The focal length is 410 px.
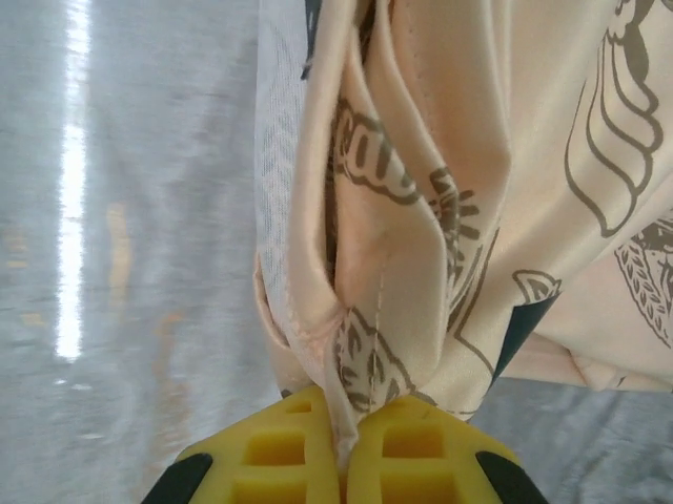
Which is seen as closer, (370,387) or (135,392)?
(370,387)

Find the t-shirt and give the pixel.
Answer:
[473,189]

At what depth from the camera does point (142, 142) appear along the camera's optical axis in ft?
0.44

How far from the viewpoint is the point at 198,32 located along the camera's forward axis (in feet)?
0.44

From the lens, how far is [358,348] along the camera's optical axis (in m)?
0.07

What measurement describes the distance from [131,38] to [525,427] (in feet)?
0.71

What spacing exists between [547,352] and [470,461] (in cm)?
13.3

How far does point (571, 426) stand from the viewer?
0.618ft

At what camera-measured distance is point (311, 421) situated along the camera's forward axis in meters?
0.07

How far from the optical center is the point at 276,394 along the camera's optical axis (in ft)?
0.51

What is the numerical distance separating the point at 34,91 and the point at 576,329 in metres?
0.21

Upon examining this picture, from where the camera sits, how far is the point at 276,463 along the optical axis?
7.2 centimetres

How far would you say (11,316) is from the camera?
0.13 meters

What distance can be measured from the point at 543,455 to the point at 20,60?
0.25 metres

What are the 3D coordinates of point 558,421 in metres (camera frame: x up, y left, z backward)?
(-0.078, -0.101, -0.186)

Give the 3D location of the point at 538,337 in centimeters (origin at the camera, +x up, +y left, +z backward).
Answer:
(-3.6, -8.5, -17.2)

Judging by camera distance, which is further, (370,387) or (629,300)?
(629,300)
